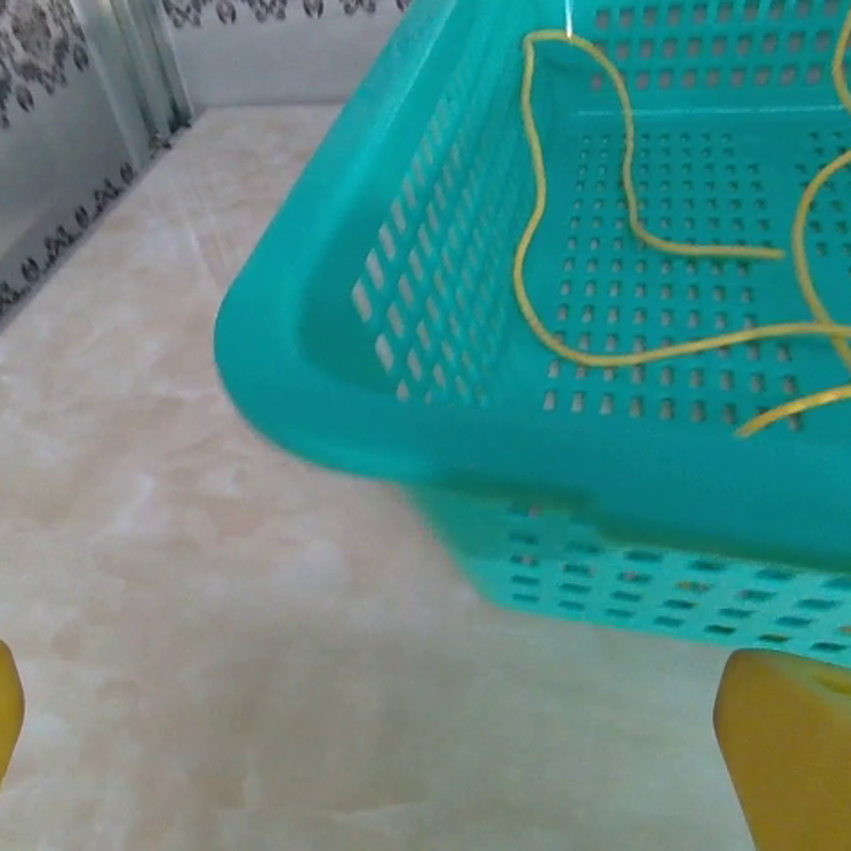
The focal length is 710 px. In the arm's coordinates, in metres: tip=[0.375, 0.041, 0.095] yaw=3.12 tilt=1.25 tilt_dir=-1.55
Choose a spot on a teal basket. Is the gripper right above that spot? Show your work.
Teal basket: pixel (596, 496)
Spot straight below the gripper: below the image
Gap right in the image ≈ 0.031 m
Gap up in the image ≈ 0.015 m
Image right, in the arm's axes = (cos(yaw), sin(yaw)) = (cos(3.12), sin(3.12)) = (-1.000, 0.022)
Image up, in the arm's axes = (-sin(yaw), cos(yaw)) = (-0.022, -1.000)
Move = gap right · image right + gap up · image up = 0.031 · (-1.000, 0.022) + 0.015 · (-0.022, -1.000) = (-0.031, -0.014) m
Goal = tip + move = (0.375, 0.041) + (-0.031, -0.014) = (0.344, 0.027) m
Length of the move = √((-0.031)² + (-0.014)²) = 0.034 m
Lined up (within 0.02 m)? 0.034 ≥ 0.02, so no
